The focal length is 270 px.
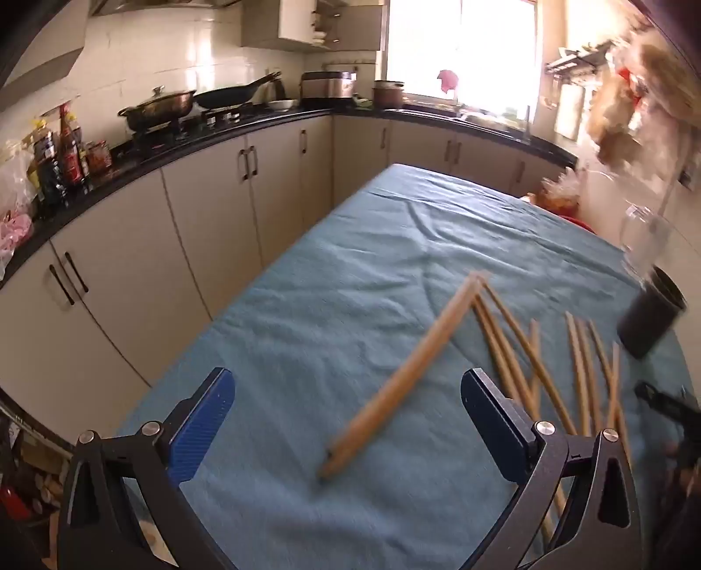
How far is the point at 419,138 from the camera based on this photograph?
1.270 metres

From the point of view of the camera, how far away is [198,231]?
32.41 inches

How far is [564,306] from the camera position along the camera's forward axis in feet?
0.875

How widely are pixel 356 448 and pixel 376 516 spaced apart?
0.151 ft

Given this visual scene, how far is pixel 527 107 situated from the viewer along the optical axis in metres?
1.205

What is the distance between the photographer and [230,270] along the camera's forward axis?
107.1 cm

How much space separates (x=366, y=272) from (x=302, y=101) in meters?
1.608

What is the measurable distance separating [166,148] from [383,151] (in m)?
1.161

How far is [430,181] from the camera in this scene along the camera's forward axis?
0.554 meters

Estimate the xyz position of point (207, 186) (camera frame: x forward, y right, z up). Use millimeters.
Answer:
(785, -486, 363)

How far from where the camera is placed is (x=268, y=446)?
0.140 metres

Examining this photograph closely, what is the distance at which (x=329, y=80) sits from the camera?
1201mm

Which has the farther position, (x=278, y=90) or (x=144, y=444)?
(x=278, y=90)

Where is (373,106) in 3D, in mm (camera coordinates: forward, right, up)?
(1549, 173, 1288)

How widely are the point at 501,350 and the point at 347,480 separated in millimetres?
172

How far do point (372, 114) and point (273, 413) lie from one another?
5.268 feet

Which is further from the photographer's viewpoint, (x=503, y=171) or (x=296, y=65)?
(x=296, y=65)

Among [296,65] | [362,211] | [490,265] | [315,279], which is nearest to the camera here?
[315,279]

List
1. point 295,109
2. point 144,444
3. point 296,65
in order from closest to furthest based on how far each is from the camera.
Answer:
point 144,444
point 295,109
point 296,65

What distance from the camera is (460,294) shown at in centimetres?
25.5

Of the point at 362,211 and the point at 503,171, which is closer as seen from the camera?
the point at 362,211

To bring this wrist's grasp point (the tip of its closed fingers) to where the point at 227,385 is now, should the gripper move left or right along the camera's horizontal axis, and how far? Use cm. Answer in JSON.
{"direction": "left", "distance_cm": 5.0}

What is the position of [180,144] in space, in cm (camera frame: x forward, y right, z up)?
(62.4, -52.1, 45.7)

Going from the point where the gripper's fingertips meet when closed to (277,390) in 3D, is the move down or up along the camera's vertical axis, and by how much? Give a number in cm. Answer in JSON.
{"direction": "down", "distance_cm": 3.2}

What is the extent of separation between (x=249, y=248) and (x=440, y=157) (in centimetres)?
110.3

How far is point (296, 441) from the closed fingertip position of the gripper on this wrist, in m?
0.066

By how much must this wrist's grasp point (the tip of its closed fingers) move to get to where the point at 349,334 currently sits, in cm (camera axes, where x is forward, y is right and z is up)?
(8.4, 0.1, 0.1)
